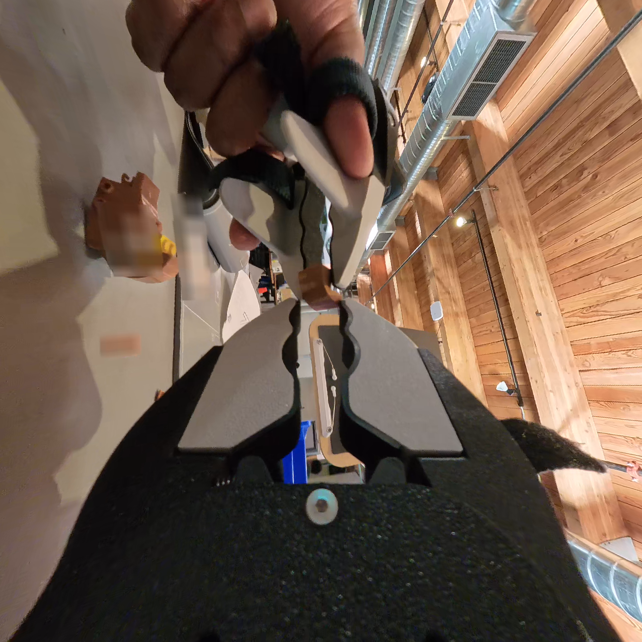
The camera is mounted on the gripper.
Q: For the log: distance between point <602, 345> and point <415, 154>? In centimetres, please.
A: Looks like 271.5 centimetres.
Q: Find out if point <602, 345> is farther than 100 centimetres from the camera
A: Yep
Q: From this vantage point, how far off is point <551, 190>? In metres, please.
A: The camera is 2.487 metres from point <551, 190>.
